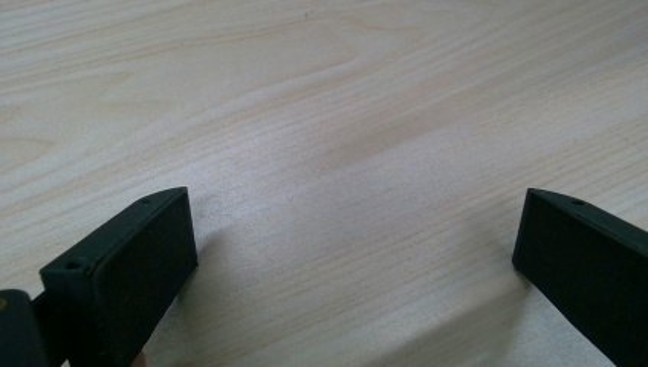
(1) Taking depth into account, what's the distance between the point at (330, 228) and the point at (505, 256)? A rough figure will do.
Solution: 2 in
(2) Camera-to-point at (330, 228) range? A rough figure will do.
Solution: 4 in
(3) In three-dimensional space, how far apart are the point at (42, 129) and the point at (153, 152)? A rough figure will do.
Solution: 2 in
(4) What is the depth value of the point at (17, 43)? A rough figure will do.
Solution: 6 in
(5) How much distance separates the camera from the point at (42, 129)? A rough figure will do.
Solution: 5 in
(6) Give the depth of the point at (372, 280) relative to the camera. A rough figure will do.
Solution: 4 in
(7) In the actual world, the point at (372, 280) is how far from the point at (17, 43)? A rough figure will do.
Solution: 7 in
